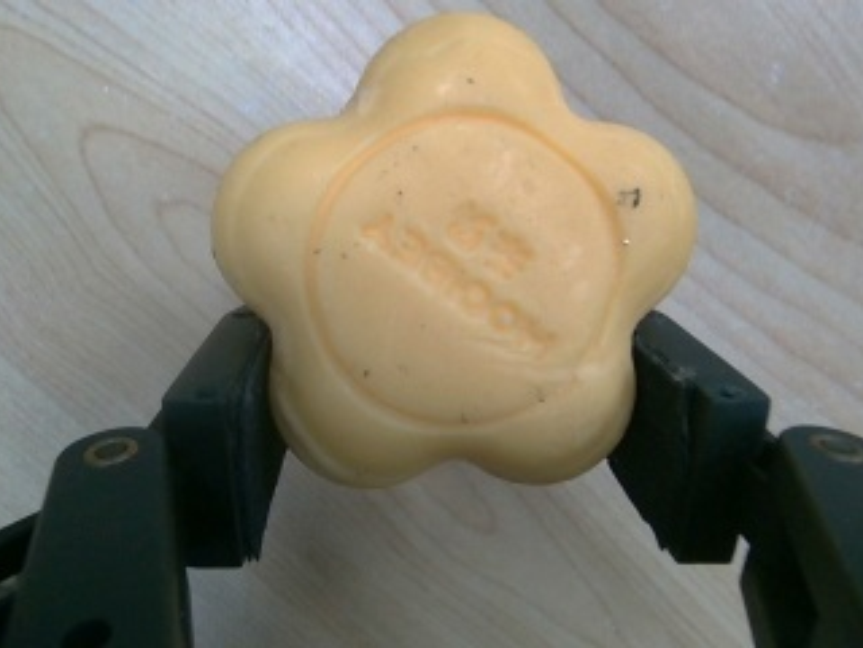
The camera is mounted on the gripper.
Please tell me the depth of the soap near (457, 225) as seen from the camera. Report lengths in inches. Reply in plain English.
The depth of the soap near (457, 225) is 2.6 in.
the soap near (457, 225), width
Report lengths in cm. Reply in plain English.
The breadth of the soap near (457, 225) is about 5.9 cm.
